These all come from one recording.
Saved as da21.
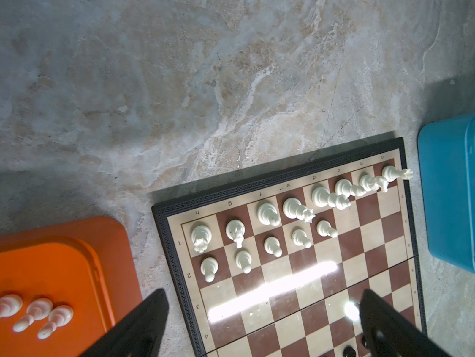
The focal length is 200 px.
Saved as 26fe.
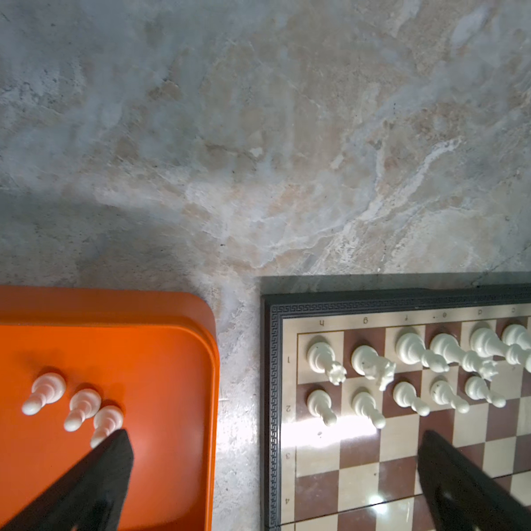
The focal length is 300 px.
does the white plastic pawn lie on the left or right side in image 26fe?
left
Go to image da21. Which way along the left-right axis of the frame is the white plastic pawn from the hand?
left
